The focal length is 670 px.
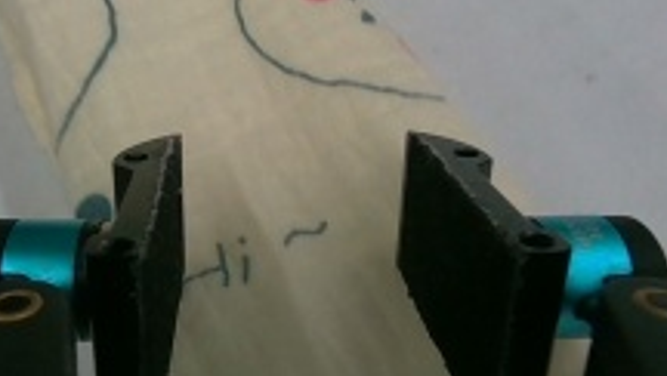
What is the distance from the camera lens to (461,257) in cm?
8.5

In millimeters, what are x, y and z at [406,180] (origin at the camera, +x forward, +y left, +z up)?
(101, -10, 1)

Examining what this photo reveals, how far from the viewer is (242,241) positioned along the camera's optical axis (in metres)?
0.102

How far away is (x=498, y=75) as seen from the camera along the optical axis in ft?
0.477

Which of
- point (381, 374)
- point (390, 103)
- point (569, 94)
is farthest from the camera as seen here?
point (569, 94)

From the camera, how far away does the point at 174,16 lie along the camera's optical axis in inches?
5.30

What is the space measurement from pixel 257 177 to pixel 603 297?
0.180 ft

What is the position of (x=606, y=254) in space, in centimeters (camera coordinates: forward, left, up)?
(7.9, -2.9, -0.7)

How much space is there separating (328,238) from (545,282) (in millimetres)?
36

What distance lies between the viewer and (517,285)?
0.074 m

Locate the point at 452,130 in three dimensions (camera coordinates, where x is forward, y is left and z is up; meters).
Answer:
(0.130, -0.022, 0.011)

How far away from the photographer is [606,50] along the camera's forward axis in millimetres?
147

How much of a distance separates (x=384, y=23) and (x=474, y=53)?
20 mm

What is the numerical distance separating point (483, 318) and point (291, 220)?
35 mm

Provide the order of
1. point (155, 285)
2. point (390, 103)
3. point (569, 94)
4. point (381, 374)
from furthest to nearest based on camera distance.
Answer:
point (569, 94), point (390, 103), point (381, 374), point (155, 285)

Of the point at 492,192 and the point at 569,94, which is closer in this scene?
the point at 492,192

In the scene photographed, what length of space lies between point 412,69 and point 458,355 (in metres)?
0.065

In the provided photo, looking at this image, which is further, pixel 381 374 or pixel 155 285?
pixel 381 374

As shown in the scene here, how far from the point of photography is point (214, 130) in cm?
11.5

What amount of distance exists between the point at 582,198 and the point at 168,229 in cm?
8.2

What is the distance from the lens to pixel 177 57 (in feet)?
0.418

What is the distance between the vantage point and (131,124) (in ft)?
0.389

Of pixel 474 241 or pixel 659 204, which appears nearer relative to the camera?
pixel 474 241
